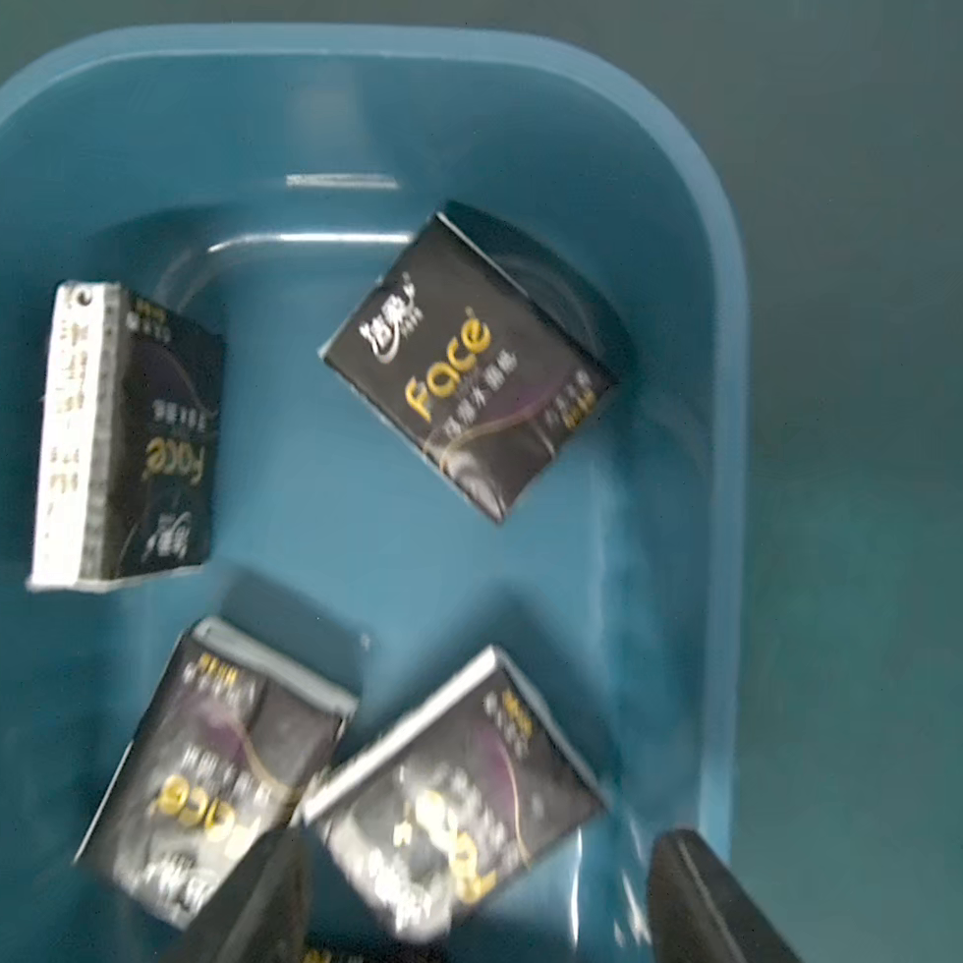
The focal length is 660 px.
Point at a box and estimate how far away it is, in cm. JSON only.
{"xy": [137, 365], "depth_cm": 15.9}
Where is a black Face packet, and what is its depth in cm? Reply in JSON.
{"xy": [241, 729], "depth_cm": 17.2}
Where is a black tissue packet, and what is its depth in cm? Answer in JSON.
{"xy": [451, 353], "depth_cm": 17.0}
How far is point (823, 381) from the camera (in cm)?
19.3
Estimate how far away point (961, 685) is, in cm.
19.0
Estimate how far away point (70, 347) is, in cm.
15.2
